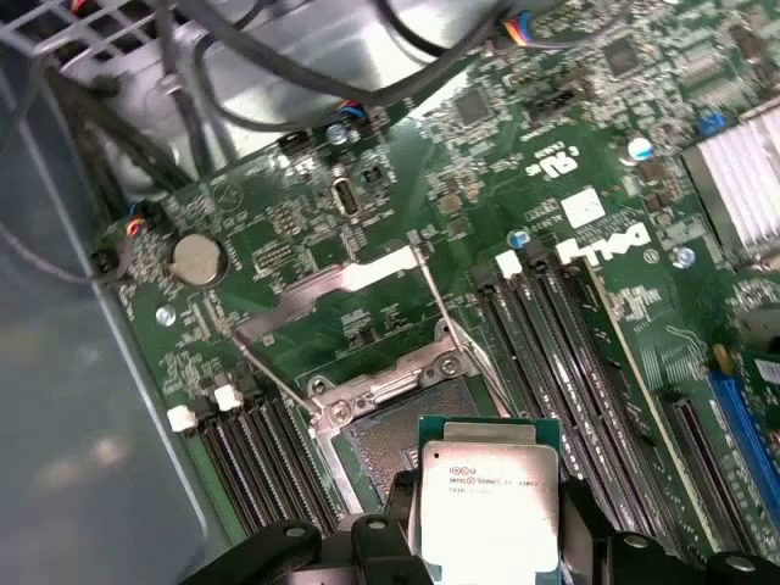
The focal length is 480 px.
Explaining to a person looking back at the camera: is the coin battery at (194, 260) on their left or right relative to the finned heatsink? right
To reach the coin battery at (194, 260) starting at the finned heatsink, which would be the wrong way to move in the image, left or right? right
